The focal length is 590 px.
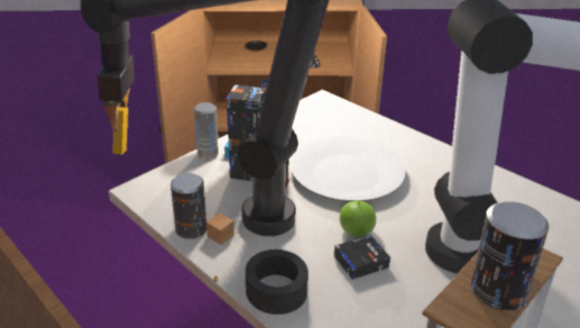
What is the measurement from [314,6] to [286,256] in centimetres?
44.7

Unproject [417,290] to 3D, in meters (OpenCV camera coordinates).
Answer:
(0.224, 0.222, 1.102)

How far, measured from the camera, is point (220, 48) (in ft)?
7.667

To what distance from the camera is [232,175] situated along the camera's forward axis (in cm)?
136.3

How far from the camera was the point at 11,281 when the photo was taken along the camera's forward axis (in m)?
0.949

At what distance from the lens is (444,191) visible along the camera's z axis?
1.113 metres

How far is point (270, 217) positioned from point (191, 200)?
169 millimetres

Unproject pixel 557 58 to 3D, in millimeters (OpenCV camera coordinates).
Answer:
(391, -156, 916)

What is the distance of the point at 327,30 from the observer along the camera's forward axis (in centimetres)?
238.1

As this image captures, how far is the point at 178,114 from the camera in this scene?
2.080 meters

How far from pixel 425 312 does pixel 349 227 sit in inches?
16.76

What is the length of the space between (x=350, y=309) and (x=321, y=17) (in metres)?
0.498

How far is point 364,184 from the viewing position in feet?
4.446

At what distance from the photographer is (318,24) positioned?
0.956 meters

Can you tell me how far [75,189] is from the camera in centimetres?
238.7

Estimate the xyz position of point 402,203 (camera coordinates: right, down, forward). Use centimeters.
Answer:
(23.7, 8.3, 130.8)
